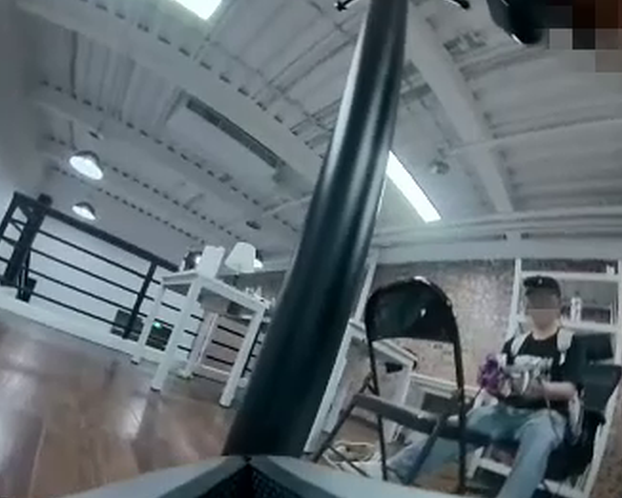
Prompt: Could you work out the distance between the spot at pixel <84, 94> and the spot at pixel <126, 348> in feet? No need to be exact. Don't use digits.
Response: twelve feet

Prompt: Estimate the distance between the camera and the spot at pixel <126, 348>. (in feet) No need to be exact. Don't use digits.
Response: seven feet

Prompt: Is it the spot at pixel <84, 94> or the spot at pixel <50, 329> that's closer to the camera?
Response: the spot at pixel <50, 329>

